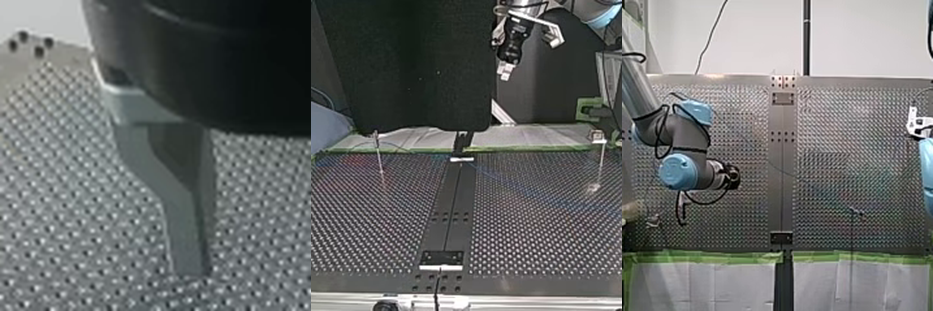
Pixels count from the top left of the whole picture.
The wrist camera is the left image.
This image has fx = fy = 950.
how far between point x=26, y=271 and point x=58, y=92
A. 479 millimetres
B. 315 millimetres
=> B. 315 millimetres
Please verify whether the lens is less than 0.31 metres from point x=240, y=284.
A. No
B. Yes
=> A. No
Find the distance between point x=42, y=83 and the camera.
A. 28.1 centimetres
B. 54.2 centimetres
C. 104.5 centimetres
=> C. 104.5 centimetres
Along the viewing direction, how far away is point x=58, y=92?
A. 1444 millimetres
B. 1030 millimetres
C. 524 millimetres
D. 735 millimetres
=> B. 1030 millimetres
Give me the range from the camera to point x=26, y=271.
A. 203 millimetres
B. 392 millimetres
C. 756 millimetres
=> C. 756 millimetres
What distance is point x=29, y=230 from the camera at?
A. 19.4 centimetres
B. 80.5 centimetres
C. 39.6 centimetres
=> B. 80.5 centimetres
